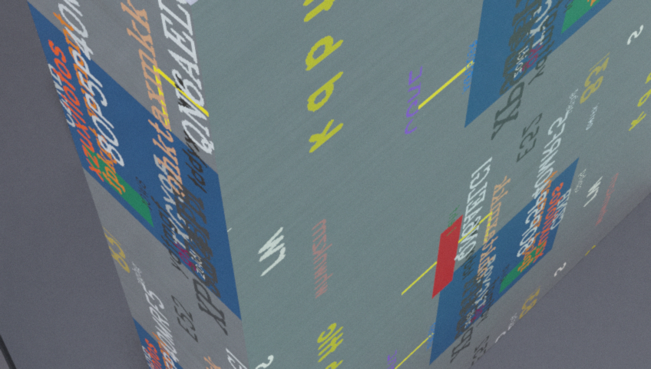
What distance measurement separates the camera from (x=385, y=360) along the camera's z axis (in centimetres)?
36.9

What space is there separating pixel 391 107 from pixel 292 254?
3.8 centimetres

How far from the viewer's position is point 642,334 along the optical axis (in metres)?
0.464

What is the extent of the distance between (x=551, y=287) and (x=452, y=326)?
0.084m

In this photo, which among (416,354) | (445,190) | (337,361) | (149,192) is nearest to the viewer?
(149,192)

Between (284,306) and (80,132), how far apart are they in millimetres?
59

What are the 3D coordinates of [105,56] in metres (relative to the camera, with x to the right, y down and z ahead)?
(-0.039, -0.023, 0.222)

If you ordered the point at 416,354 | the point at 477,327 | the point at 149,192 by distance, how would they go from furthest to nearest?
1. the point at 477,327
2. the point at 416,354
3. the point at 149,192

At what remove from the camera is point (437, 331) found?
1.283ft

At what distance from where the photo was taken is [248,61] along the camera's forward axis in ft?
0.655

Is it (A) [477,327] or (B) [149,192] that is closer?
(B) [149,192]

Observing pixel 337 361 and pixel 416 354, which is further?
pixel 416 354

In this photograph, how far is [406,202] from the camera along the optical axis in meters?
0.295

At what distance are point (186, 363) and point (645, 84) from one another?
0.537 feet

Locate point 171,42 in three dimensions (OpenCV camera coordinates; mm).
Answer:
(-24, -22, 193)

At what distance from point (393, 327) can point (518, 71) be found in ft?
0.305

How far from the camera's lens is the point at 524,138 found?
0.331m

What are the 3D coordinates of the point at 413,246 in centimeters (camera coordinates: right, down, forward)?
(2.2, 1.6, 32.0)

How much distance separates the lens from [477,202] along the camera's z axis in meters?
0.337

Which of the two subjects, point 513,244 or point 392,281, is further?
point 513,244

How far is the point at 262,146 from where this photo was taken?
22.2 cm

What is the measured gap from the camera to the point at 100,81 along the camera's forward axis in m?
0.234

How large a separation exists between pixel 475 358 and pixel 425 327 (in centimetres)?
8.3
